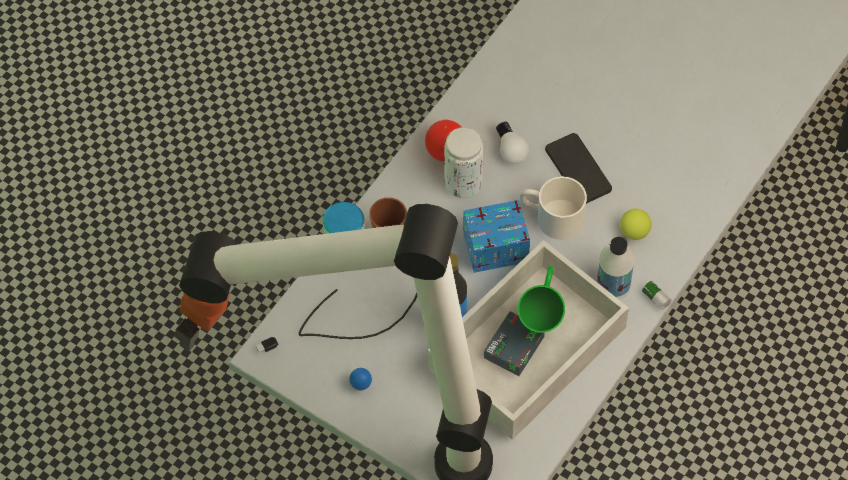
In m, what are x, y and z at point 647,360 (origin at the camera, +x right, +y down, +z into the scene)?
(0.486, 0.262, 5.084)

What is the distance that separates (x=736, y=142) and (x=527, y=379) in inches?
24.90

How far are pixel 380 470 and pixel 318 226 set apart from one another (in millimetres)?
617

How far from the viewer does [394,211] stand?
420.2 cm

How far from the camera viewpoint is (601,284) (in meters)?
4.15

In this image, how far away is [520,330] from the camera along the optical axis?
13.492 ft

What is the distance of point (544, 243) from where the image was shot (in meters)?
4.15

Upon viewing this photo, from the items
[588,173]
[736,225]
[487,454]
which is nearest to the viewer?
[487,454]

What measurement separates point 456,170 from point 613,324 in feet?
1.33

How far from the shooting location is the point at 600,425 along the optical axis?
5.01 m

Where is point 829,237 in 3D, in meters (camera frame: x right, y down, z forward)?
(0.908, -0.006, 5.233)

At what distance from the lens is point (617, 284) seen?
162.49 inches

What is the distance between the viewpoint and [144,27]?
5534mm

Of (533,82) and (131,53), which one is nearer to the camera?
(533,82)

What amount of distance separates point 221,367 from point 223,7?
37.71 inches

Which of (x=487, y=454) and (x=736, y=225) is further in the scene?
(x=736, y=225)

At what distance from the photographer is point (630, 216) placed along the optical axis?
13.793 feet
